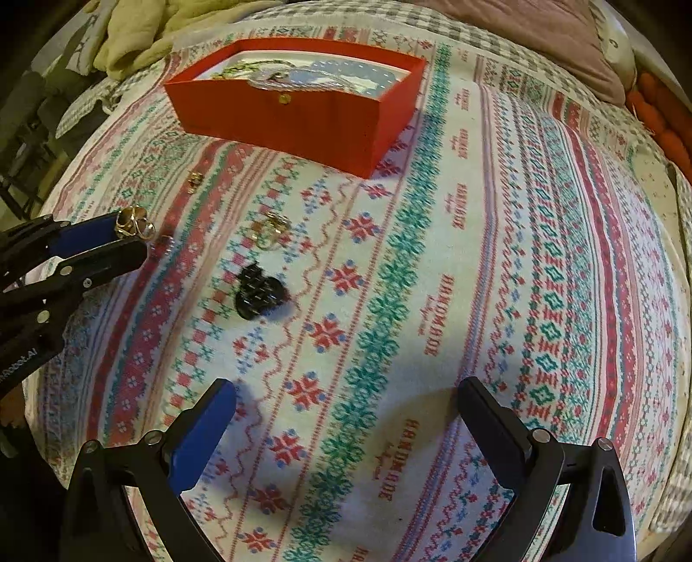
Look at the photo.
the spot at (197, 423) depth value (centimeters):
7
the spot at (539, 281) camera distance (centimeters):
12
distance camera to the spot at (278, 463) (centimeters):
10
